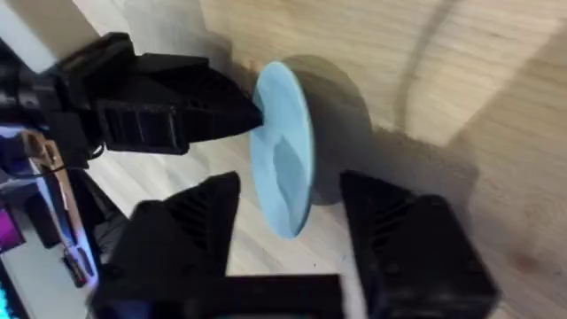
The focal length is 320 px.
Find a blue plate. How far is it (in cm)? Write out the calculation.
Pixel: (282, 144)
Edges: (282, 63), (282, 237)
Size in the image = 237 - 63 = 174 px
Actual size ≈ 10.8 cm
Distance = focal length * actual size / size in the image = 320 * 10.8 / 174 = 19.9 cm
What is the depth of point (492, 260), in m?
0.17
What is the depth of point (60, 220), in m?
1.50
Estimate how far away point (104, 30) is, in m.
0.40
